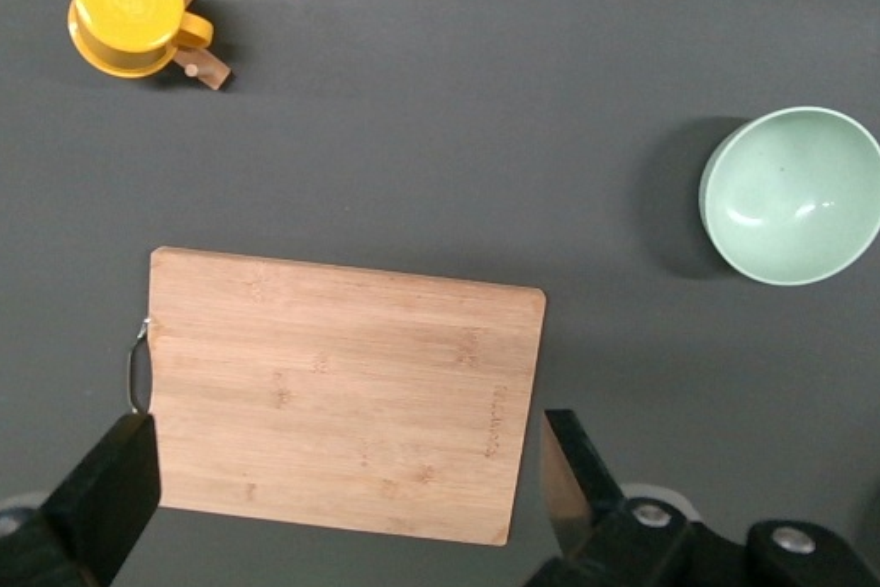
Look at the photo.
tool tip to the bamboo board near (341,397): 415 millimeters
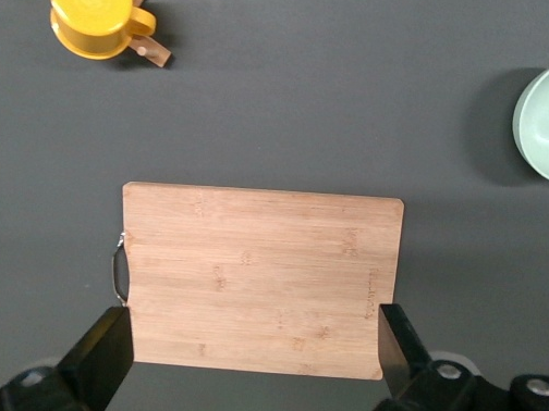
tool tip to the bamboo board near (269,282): 358 millimeters
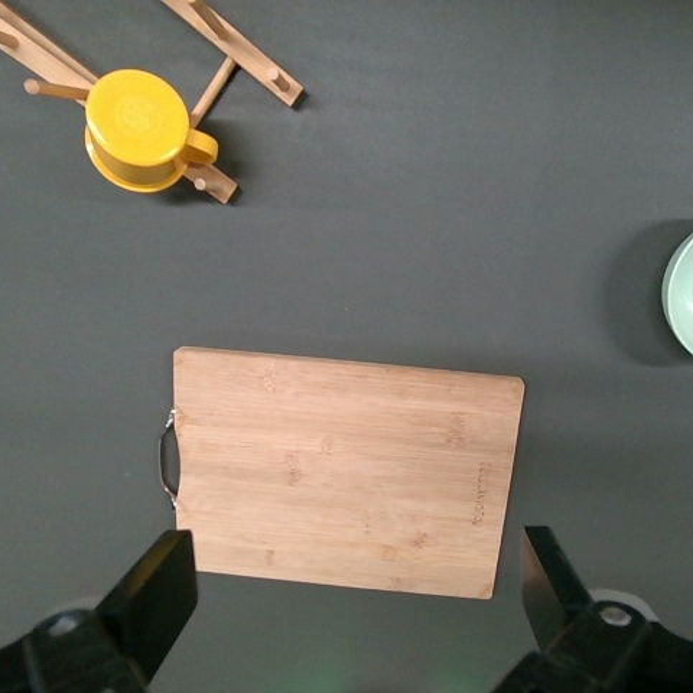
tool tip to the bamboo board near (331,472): 393 millimeters
